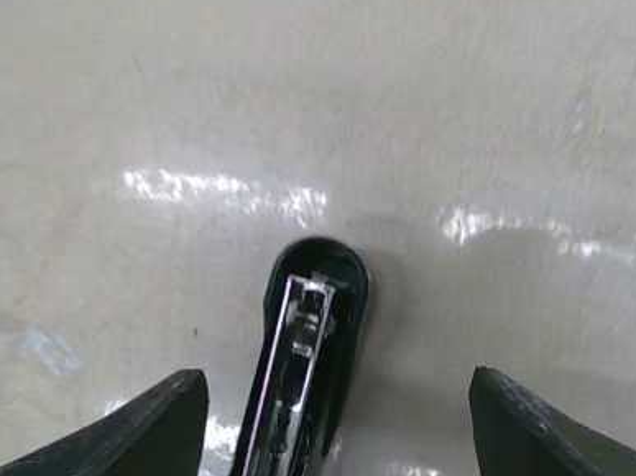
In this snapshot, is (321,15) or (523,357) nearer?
(523,357)

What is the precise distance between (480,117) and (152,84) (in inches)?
4.22

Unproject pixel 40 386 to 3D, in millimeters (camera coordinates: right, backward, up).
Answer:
(-98, -228, -53)

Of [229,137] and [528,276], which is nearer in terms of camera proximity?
[528,276]

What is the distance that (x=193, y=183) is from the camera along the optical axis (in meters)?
0.215

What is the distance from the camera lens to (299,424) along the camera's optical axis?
0.601ft

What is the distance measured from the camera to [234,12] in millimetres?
214

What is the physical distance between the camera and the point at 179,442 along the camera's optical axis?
0.408ft

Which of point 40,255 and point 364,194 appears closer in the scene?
point 364,194

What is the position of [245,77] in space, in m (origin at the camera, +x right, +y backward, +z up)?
(-0.023, -0.212, 0.050)

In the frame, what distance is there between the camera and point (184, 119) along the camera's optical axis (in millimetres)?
217

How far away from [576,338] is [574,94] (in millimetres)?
70

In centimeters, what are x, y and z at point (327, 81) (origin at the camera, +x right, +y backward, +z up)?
(0.3, -20.5, 4.8)

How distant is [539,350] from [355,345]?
54 mm

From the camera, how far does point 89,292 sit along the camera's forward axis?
8.81 inches

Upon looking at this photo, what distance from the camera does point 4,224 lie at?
234 millimetres

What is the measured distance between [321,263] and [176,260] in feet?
0.179

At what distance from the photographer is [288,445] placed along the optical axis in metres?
0.184

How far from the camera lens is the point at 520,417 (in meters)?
0.107

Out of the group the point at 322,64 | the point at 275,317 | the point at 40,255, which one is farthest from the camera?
the point at 40,255

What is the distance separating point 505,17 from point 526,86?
0.069 ft

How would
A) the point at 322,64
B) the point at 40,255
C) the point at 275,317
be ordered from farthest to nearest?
the point at 40,255 → the point at 322,64 → the point at 275,317

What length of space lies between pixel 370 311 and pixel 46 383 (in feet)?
0.392
